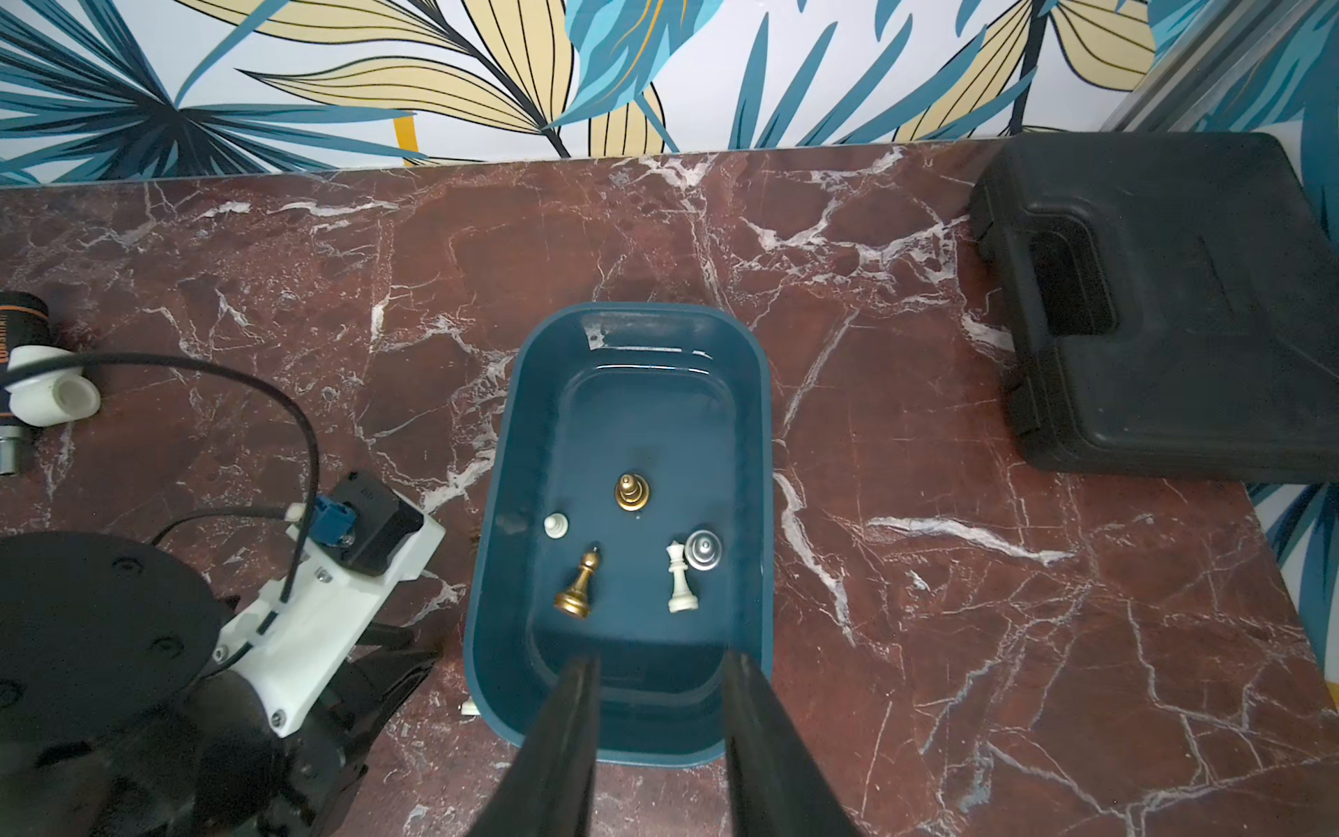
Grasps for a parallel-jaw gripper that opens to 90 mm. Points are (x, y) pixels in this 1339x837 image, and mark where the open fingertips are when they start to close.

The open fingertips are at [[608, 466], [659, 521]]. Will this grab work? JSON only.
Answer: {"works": true}

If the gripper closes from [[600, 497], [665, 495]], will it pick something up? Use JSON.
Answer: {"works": true}

